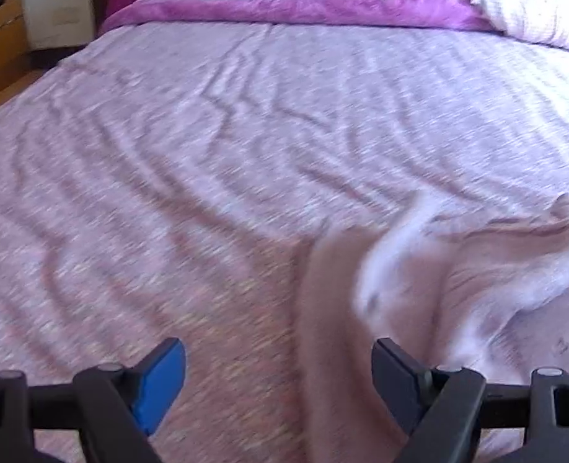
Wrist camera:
i need the depth for the spot at <1, 202>
[1] 43.1 centimeters
[2] 93.1 centimeters
Answer: 1
Does the spot at <561, 67> appear deeper in the image than the spot at <183, 249>?
[1] No
[2] Yes
Answer: 2
Report the depth value at the spot at <418, 151>.
[1] 81.3 centimeters
[2] 51.6 centimeters
Answer: 2
Estimate the distance from the camera to the spot at <224, 77>.
[1] 43.2 centimeters
[2] 74.8 centimeters
Answer: 2
Please estimate how far the spot at <224, 77> lies from the spot at <1, 202>.
[1] 295.3 centimeters
[2] 44.1 centimeters
[3] 83.2 centimeters
[4] 156.7 centimeters
Answer: 2
